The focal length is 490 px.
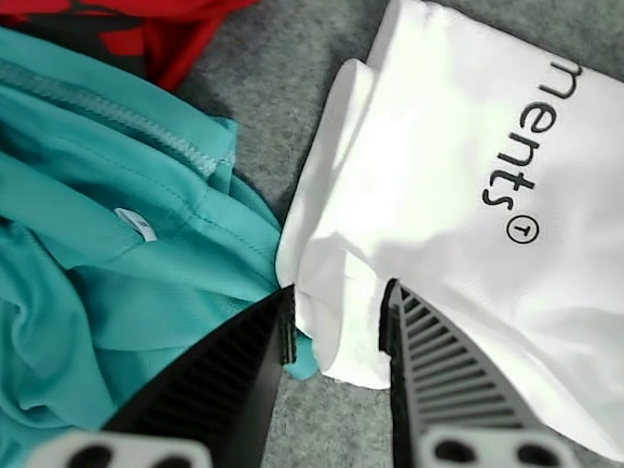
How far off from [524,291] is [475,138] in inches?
2.51

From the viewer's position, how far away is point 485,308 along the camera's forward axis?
0.195m

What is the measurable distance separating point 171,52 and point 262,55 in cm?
3.4

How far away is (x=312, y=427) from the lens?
0.222m

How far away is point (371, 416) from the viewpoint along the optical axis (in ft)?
0.726

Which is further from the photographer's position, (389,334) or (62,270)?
(62,270)

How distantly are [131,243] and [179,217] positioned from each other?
2.2 centimetres

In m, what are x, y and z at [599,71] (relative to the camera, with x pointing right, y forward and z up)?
(0.111, 0.188, 0.063)

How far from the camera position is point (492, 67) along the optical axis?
17.7cm

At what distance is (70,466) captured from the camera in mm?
70

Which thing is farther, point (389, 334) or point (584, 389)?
point (584, 389)

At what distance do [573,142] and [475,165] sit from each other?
37 mm

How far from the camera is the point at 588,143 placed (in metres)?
0.184

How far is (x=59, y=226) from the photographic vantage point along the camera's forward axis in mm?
160

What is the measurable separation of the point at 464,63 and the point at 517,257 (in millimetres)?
77

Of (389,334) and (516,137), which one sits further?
(516,137)

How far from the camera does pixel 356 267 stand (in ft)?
0.613

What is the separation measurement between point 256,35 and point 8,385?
0.165m

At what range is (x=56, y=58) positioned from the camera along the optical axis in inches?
6.08

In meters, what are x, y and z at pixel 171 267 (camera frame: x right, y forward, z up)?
(-0.048, 0.169, -0.012)

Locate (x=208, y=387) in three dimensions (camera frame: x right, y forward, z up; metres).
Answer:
(-0.019, 0.093, -0.029)
